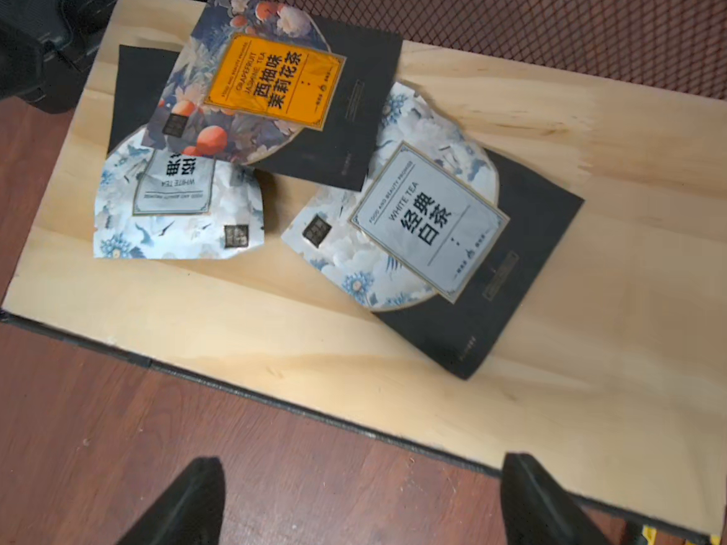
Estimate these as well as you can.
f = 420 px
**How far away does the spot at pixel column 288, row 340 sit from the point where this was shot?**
0.171 m

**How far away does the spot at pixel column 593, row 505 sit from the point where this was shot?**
0.154 m

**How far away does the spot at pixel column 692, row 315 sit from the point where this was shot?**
0.155 m

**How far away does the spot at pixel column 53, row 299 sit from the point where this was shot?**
0.184 m

